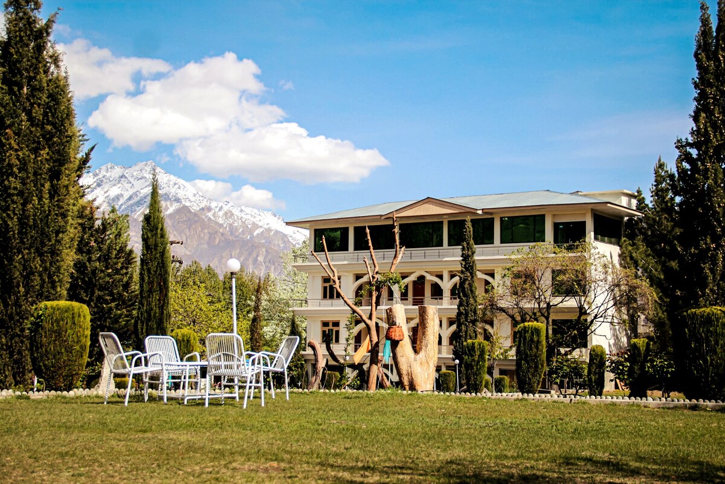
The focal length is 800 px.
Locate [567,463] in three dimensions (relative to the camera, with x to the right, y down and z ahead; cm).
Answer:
(181, 195, 703)

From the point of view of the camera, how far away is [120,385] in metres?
24.6

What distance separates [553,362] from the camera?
29.9 meters

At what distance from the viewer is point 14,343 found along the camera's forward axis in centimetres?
1695

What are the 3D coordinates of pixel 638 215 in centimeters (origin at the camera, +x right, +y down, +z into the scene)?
(1450, -138, 4188)

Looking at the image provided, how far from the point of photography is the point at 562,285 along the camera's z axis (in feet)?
115

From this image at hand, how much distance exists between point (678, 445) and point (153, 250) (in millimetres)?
20315

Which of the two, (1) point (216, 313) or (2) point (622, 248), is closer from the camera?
(2) point (622, 248)

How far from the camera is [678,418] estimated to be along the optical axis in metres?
12.0

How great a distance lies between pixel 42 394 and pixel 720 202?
2084cm

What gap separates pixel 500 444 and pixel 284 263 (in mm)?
58226

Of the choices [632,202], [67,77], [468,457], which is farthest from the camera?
[632,202]

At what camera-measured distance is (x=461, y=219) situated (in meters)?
43.5

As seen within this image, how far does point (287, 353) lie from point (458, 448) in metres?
5.27

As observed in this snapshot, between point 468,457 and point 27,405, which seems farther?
point 27,405

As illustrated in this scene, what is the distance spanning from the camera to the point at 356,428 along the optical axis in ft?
30.5

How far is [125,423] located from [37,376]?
7.61 metres

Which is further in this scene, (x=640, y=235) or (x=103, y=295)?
(x=640, y=235)

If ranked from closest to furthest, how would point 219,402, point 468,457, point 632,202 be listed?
1. point 468,457
2. point 219,402
3. point 632,202

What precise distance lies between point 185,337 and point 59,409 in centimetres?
902

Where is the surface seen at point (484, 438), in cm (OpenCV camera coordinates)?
(132, 213, 868)

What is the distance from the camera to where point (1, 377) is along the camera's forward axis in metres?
16.7

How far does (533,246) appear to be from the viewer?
3562 cm
